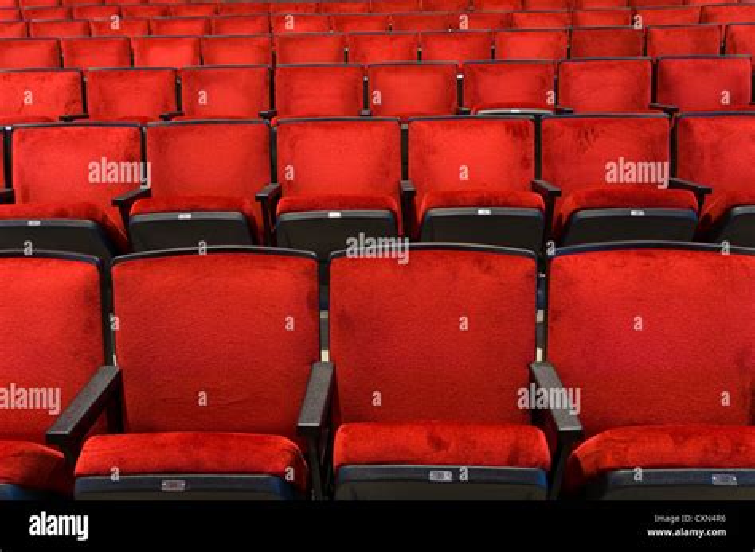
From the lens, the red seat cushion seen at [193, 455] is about two hundred fifty-six centimetres away.
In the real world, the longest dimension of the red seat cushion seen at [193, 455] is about forty-seven centimetres.
